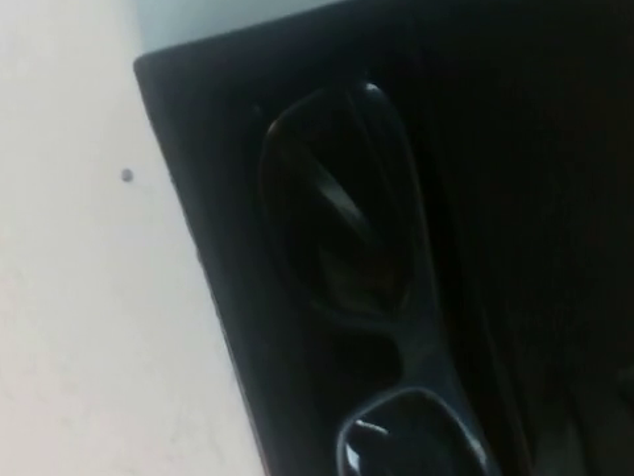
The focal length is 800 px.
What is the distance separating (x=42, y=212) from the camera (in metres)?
0.23

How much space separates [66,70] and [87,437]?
0.341 feet

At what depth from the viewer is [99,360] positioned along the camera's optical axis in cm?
22.8

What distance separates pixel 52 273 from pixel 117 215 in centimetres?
2.5

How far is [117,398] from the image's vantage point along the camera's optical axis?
9.01 inches

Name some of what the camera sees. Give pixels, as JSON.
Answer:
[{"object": "case wall", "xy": [224, 307]}]

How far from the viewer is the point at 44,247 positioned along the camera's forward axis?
0.742ft

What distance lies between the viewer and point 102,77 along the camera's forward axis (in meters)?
0.23

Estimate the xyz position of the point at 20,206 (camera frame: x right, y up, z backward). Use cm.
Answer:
(-8.3, 0.9, -22.5)

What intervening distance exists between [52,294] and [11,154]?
1.59 inches

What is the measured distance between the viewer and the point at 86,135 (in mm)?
226

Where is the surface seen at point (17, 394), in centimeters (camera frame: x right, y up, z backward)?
(-8.6, -4.5, -22.7)

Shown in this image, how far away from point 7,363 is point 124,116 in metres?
0.08

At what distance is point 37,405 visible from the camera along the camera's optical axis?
0.748ft

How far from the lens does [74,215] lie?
8.92 inches
